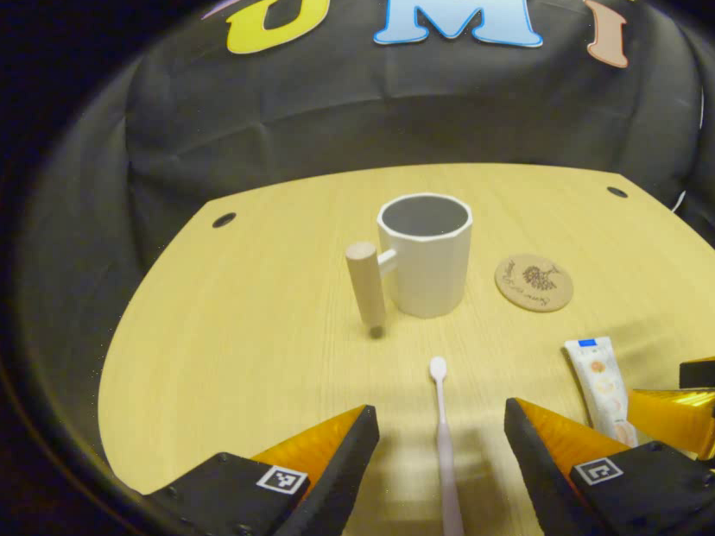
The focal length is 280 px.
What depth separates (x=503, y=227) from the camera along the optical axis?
355 mm

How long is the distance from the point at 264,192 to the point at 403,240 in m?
0.54

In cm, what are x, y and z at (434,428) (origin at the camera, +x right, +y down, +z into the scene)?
(5.2, 14.0, 17.3)

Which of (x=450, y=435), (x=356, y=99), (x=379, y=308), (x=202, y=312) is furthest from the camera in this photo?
(x=356, y=99)

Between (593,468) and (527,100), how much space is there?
2.440 feet

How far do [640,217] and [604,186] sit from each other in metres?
0.15

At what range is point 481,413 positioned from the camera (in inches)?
6.75

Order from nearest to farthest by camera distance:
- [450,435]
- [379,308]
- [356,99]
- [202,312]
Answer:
[450,435], [379,308], [202,312], [356,99]

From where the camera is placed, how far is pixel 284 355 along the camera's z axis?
25.6 centimetres

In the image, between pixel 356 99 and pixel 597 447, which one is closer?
pixel 597 447

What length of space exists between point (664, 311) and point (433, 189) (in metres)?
0.45

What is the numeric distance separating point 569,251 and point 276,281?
15.49 inches

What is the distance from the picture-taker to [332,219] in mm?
447

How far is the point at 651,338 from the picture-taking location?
0.520 ft

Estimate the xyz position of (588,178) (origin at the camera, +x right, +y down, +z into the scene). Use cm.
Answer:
(55.4, -28.0, 47.9)

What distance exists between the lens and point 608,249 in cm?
27.9

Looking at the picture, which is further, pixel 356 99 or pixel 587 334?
pixel 356 99

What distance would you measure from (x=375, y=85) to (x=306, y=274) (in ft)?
1.77

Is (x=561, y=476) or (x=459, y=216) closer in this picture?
(x=561, y=476)

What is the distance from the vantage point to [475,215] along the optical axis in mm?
390

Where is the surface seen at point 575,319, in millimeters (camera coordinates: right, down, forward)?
(220, 59, 213)

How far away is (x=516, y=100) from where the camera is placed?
0.46 m

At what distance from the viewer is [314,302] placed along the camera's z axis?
0.30 metres
